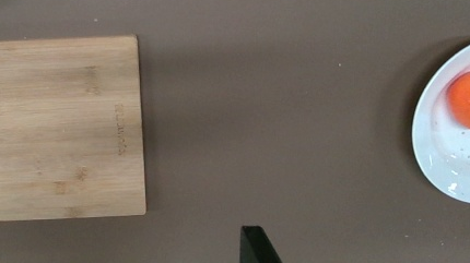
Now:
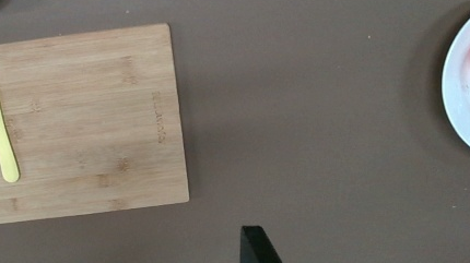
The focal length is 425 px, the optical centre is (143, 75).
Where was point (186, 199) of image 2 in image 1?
[143, 212]
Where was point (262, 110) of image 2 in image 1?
[226, 130]
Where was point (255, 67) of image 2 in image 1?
[222, 86]
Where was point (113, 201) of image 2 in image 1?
[68, 209]
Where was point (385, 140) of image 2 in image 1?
[346, 168]
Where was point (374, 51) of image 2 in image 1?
[343, 80]
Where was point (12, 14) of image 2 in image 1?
out of view
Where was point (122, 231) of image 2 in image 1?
[77, 239]
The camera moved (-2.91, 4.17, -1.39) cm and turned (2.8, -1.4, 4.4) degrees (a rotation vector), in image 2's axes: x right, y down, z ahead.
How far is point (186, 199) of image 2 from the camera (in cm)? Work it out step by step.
Same point in image 1: (143, 212)
Lens distortion: small
Corrected for the turn = (143, 212) rotated by (-2.8, 1.4, -4.4) degrees = (165, 235)
Disparity in y = 235 - 199 = 36 px
Pixels from centre = 235 - 75 = 160 px
Depth = (focal length * move down - pixels from centre * move ahead) / disparity = (425 * 4.17 - 160 * (-1.39)) / 36 = (1772.25 - (-222.4)) / 36 = 1994.65 / 36 = 55.4 cm
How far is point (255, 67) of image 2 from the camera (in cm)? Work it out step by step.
Same point in image 1: (222, 86)
Lens distortion: small
Corrected for the turn = (222, 86) rotated by (-2.8, 1.4, -4.4) degrees = (234, 100)
Disparity in y = 100 - 67 = 33 px
Pixels from centre = 100 - 75 = 25 px
Depth = (focal length * move down - pixels from centre * move ahead) / disparity = (425 * 4.17 - 25 * (-1.39)) / 33 = (1772.25 - (-34.75)) / 33 = 1807 / 33 = 54.8 cm
